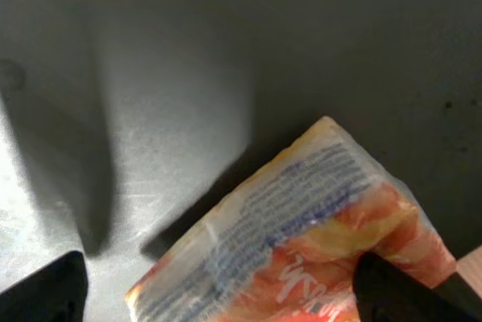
How far across, left or right, is the small orange packet at (249, 281) from the jaws?
In the left-right direction, the small orange packet at (249, 281) is displaced from the claw by 8 mm right.

